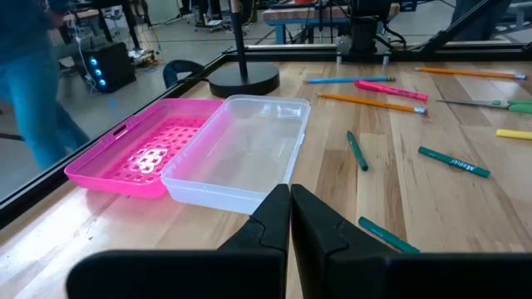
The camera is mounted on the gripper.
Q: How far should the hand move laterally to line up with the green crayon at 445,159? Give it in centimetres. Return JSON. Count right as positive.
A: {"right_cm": 19.6}
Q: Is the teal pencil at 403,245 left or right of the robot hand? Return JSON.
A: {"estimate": "right"}
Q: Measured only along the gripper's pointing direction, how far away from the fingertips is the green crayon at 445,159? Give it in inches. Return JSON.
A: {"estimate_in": 7.6}
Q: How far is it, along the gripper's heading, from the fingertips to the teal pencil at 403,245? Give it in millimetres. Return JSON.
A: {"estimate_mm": 88}
